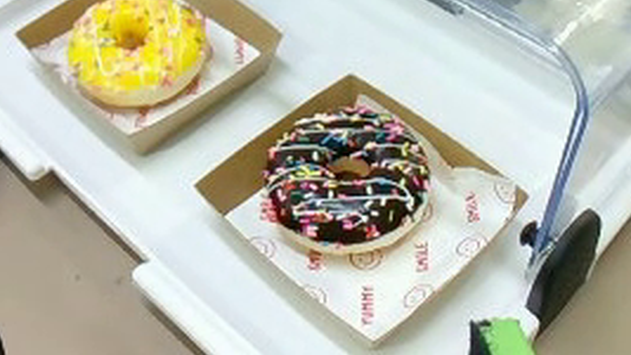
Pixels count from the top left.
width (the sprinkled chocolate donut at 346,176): 9.1 cm.
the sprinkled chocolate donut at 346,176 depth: 46.9 cm.
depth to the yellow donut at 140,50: 55.5 cm.
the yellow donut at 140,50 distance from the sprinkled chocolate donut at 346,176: 17.1 cm.
